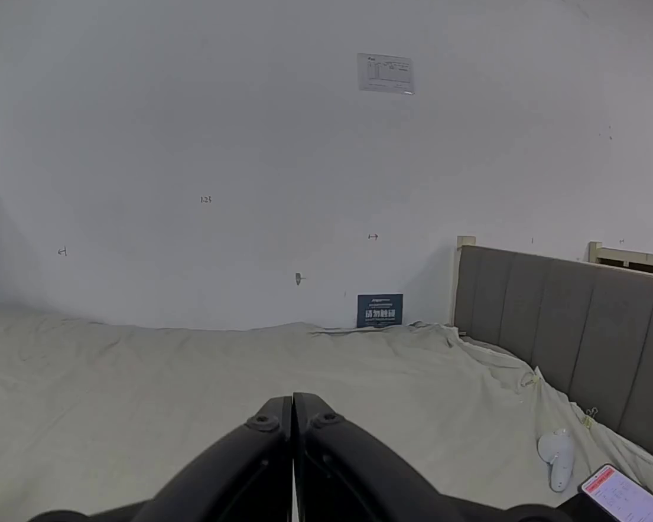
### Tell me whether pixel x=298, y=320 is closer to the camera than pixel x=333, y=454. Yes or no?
No.

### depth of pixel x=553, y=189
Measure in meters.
1.30 m.

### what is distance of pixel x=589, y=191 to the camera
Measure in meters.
1.33 m.

